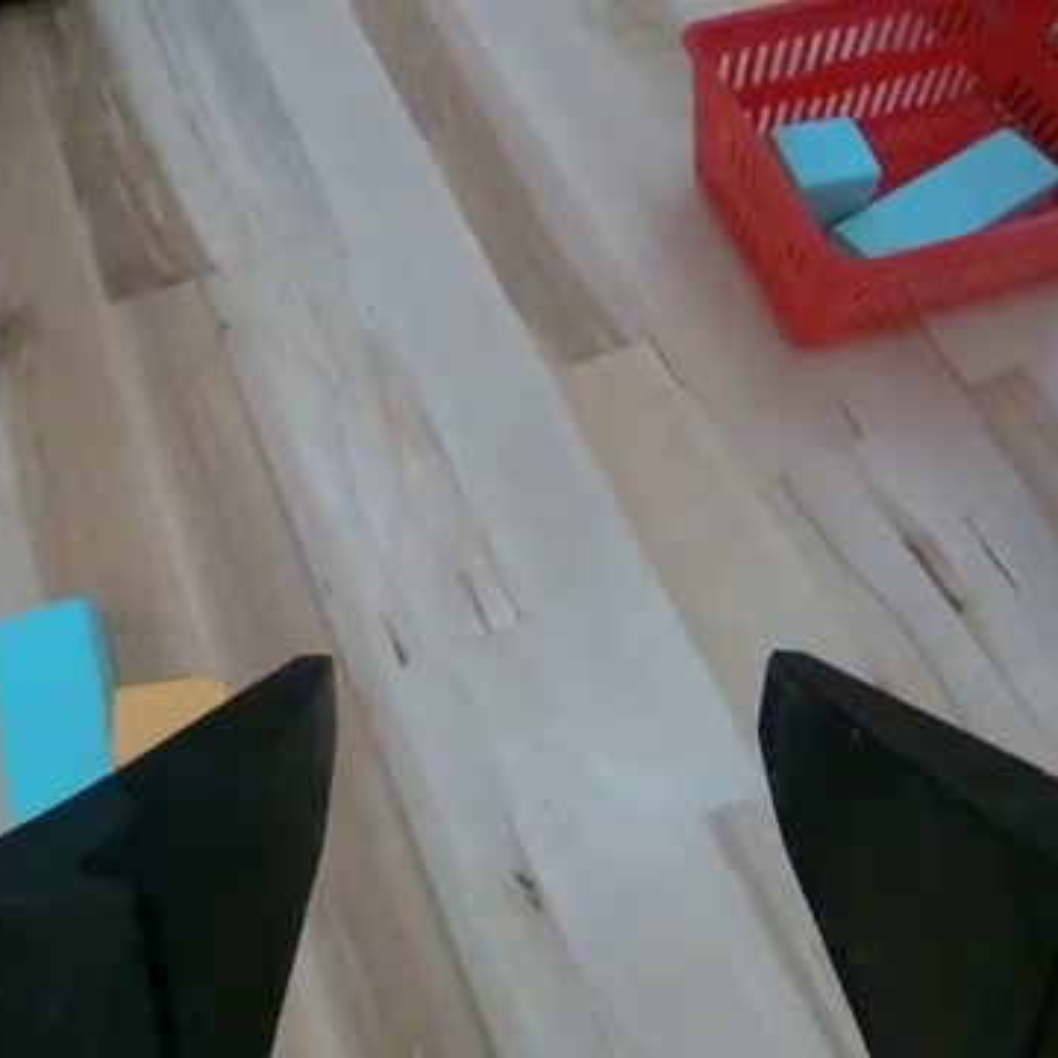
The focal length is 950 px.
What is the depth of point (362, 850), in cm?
25.3
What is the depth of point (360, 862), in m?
0.252
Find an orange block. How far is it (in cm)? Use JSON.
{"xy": [160, 706], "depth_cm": 23.9}
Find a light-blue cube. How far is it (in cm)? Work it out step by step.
Location: (824, 148)
Edge pixels: (809, 120), (856, 209)
Size in the image = √((856 - 809)² + (209 - 120)²) = 101 px
Physical size ≈ 3.4 cm
Depth = focal length × physical size / size in the image = 950 × 3.4 / 101 = 32.0 cm
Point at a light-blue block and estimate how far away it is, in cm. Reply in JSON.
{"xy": [994, 177], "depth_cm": 33.5}
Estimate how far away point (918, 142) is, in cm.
36.3
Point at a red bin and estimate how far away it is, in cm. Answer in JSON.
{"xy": [941, 72], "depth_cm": 35.5}
